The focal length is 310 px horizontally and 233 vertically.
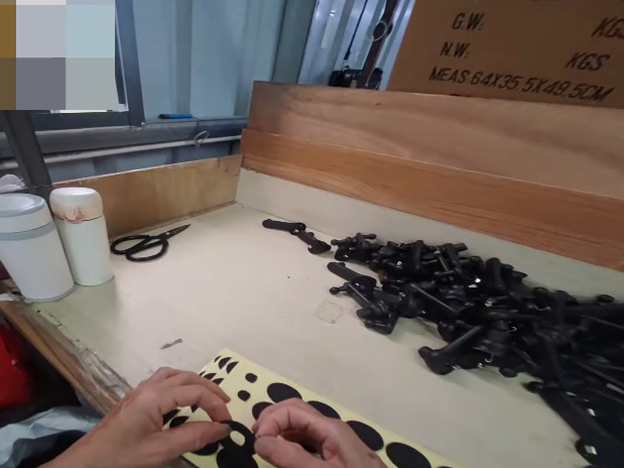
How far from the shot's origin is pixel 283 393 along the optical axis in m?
0.32

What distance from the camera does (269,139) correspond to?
28.39 inches

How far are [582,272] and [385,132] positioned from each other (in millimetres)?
420

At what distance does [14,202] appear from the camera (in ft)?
0.94

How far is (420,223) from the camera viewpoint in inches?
26.61

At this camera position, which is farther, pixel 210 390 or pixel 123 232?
pixel 123 232

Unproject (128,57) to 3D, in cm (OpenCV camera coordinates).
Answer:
(-31.1, -40.0, 52.2)

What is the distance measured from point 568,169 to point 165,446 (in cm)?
63.4

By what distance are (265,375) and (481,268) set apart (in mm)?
435

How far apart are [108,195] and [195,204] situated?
0.24m

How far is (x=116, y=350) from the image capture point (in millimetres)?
318

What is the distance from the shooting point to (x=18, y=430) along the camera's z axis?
0.986 ft

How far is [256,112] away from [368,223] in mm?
393

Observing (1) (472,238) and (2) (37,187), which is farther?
(1) (472,238)

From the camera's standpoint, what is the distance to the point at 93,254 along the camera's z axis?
1.290 feet

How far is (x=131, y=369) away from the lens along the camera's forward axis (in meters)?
0.30

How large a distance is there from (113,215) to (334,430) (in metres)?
0.53

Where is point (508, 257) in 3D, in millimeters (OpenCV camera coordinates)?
(312, 57, 623)

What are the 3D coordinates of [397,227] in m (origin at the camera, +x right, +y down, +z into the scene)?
(0.157, -0.013, 0.689)

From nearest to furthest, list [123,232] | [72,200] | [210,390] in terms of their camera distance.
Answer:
[210,390] → [72,200] → [123,232]

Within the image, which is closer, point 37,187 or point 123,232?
point 37,187

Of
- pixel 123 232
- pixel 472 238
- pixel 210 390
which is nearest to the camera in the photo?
pixel 210 390

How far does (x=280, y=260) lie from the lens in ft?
1.96
